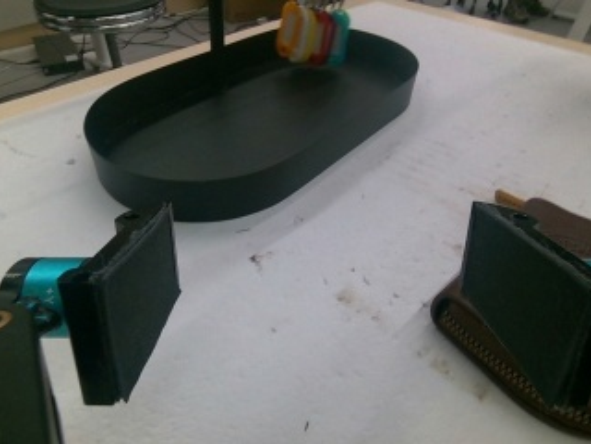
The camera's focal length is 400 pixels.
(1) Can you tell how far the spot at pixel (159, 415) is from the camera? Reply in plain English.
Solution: I'd say 153 millimetres.
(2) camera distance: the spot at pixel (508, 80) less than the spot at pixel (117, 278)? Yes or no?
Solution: No
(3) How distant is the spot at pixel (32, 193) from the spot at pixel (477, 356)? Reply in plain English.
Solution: Around 264 millimetres.
